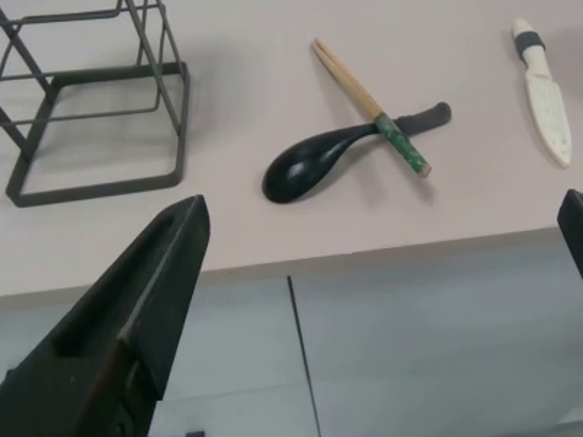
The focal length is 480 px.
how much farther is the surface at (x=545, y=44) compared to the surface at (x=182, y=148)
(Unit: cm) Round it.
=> Depth difference is 9 centimeters.
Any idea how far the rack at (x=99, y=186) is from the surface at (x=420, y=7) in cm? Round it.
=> My estimate is 40 centimeters.
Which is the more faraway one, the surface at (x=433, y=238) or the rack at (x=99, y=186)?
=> It would be the rack at (x=99, y=186).
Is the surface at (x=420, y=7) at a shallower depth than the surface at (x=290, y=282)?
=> no
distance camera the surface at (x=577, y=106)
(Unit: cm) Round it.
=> 39 centimeters.
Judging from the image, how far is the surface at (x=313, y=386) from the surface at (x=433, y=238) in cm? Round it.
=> Looks like 28 centimeters.
